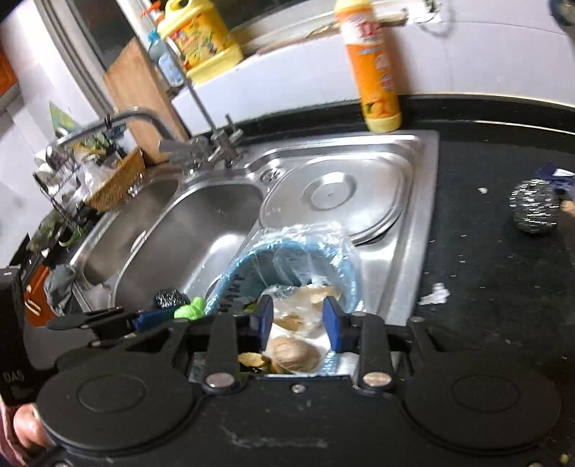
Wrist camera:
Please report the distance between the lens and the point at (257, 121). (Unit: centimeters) ~52.9 cm
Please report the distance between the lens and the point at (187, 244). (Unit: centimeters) ~59.4 cm
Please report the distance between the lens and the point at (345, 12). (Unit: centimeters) ~25.5 cm
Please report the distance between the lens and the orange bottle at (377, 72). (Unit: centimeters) ~30.5 cm
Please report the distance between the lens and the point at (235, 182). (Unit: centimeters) ~49.3 cm
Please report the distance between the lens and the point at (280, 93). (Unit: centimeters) ~46.7 cm
